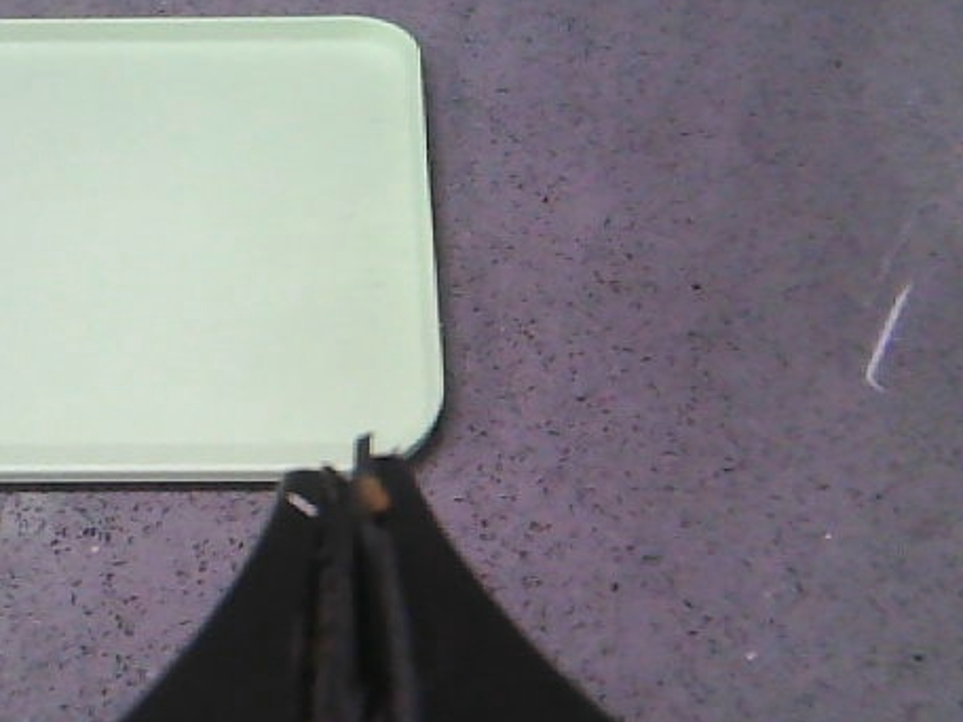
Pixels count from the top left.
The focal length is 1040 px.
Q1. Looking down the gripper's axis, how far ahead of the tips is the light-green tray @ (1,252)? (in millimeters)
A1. 279 millimeters.

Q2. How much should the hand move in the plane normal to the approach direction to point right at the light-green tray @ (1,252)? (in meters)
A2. 0.132 meters left / 0.067 meters down.

